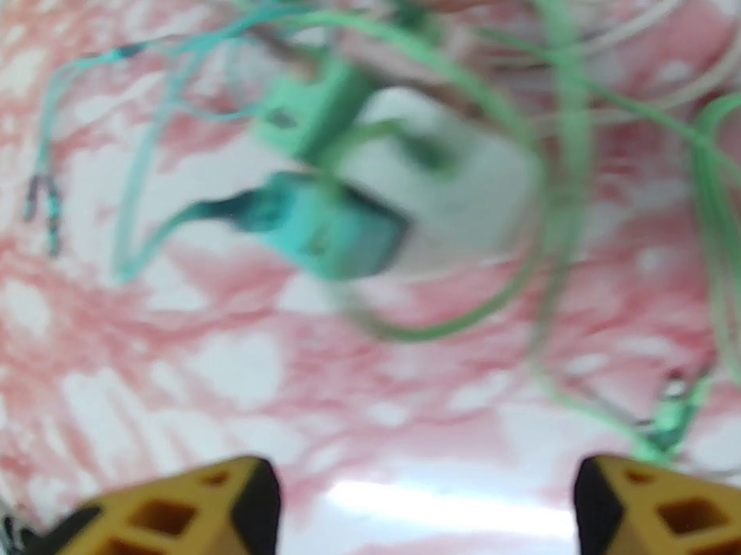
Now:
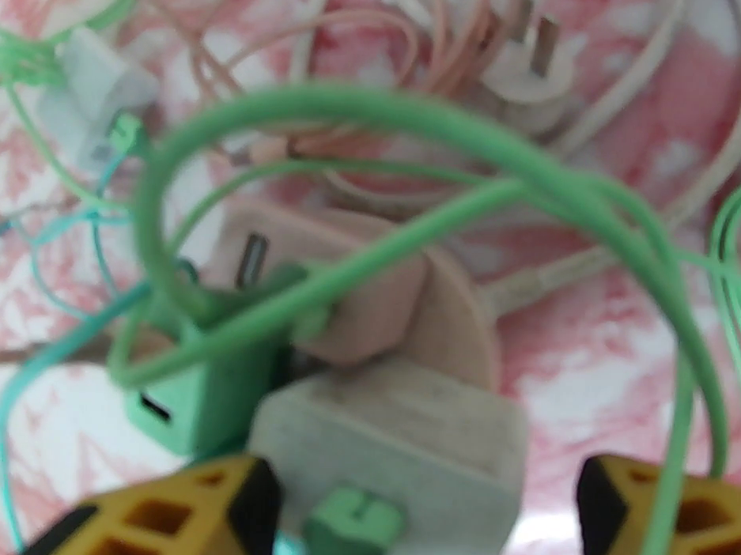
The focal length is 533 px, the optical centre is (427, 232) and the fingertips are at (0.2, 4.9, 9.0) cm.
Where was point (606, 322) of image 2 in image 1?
[607, 172]
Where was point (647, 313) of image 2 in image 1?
[640, 173]
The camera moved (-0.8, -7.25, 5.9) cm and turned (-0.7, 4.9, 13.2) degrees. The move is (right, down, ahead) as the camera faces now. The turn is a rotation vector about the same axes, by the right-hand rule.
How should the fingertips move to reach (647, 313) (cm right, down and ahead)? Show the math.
Same point in image 1: (640, 173)
Lens distortion: too large to triangulate
Depth by eye: about 16.0 cm
Right of the camera: about 7.1 cm
Down from the camera: about 2.6 cm
Offset = (right, down, depth) - fingertips = (7.1, 2.6, 16.0) - (0.2, 4.9, 9.0) = (6.9, -2.3, 7.0) cm
Is that point where the fingertips would close? no
